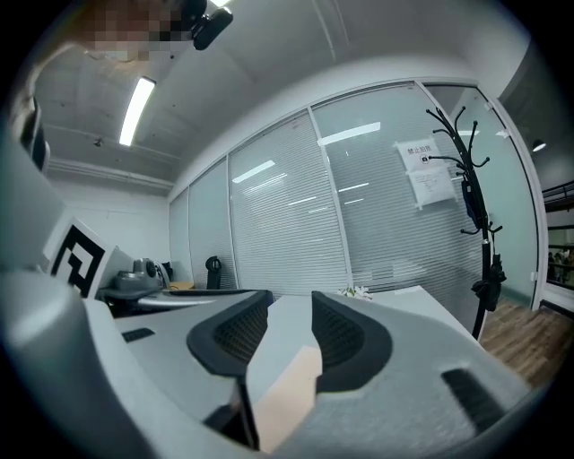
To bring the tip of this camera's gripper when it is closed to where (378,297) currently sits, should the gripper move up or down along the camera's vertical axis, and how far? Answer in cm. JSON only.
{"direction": "down", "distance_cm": 37.6}

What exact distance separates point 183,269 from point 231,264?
56.56 inches

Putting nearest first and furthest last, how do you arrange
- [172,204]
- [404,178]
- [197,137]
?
1. [404,178]
2. [197,137]
3. [172,204]

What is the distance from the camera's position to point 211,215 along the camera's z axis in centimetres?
156.1

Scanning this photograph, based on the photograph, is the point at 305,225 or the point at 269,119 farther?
the point at 269,119

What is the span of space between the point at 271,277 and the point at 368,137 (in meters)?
1.350

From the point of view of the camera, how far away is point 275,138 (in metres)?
1.186

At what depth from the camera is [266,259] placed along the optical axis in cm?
114.1

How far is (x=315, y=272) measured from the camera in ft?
3.092

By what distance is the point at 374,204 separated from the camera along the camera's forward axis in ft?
2.584

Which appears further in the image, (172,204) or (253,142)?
(172,204)

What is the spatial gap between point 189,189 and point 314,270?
2324 mm

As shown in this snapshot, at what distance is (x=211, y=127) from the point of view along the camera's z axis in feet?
6.048

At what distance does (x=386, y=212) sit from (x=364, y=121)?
0.729 meters

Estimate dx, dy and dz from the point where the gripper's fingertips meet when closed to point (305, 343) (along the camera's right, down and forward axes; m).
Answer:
(0.075, 0.421, 0.328)

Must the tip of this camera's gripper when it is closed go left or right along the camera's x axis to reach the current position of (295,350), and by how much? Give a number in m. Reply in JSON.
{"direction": "right", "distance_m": 0.035}

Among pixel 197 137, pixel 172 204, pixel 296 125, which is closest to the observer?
pixel 296 125

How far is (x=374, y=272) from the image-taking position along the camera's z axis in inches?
30.07

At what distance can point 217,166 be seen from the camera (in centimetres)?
159.6

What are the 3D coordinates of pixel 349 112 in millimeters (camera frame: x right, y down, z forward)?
(503, -930, 862)

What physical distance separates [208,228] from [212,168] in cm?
82.9

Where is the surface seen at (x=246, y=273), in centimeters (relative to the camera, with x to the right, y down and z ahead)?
(-41.0, 47.5, 124.3)

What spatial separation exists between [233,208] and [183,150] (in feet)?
8.568

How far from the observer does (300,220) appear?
101.8cm

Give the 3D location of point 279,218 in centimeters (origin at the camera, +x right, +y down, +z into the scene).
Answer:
(-7.3, -5.8, 110.6)

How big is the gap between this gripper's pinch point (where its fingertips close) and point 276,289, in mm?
1094

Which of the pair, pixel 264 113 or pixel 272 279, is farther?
pixel 264 113
